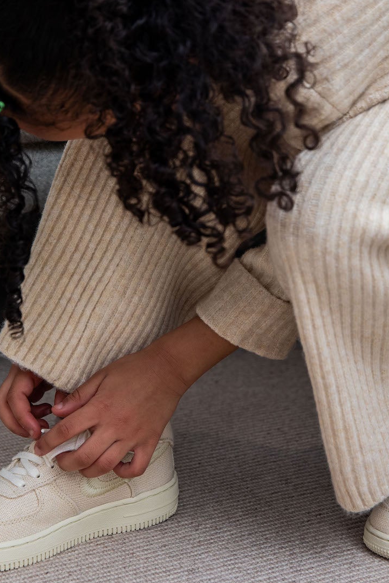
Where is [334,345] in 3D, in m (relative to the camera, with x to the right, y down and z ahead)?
(0.11, 0.04, 0.75)

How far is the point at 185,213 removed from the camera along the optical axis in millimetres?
695

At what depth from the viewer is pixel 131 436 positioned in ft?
2.73

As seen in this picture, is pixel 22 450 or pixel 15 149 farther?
pixel 22 450

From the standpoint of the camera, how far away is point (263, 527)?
2.86 ft

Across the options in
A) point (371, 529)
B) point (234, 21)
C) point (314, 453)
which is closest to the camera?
point (234, 21)

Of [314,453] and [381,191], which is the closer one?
[381,191]

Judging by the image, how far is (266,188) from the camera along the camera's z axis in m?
0.71

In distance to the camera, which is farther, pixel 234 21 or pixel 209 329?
pixel 209 329

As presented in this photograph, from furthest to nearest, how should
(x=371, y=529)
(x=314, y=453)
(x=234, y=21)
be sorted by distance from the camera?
1. (x=314, y=453)
2. (x=371, y=529)
3. (x=234, y=21)

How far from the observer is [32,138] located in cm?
105

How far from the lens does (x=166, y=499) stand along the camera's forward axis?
0.88m

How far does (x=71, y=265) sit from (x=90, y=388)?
0.11m

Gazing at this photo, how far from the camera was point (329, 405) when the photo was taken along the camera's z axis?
76 cm

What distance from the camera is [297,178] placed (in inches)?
29.1

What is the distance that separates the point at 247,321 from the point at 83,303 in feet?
0.47

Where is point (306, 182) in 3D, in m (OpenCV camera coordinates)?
(0.09, -0.08, 0.74)

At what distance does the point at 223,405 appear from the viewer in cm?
110

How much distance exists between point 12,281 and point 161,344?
141 mm

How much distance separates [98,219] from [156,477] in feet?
0.76

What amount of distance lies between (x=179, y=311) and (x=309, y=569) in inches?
9.9

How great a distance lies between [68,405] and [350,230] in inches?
11.5

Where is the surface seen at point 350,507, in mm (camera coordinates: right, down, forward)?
(124, 172, 784)
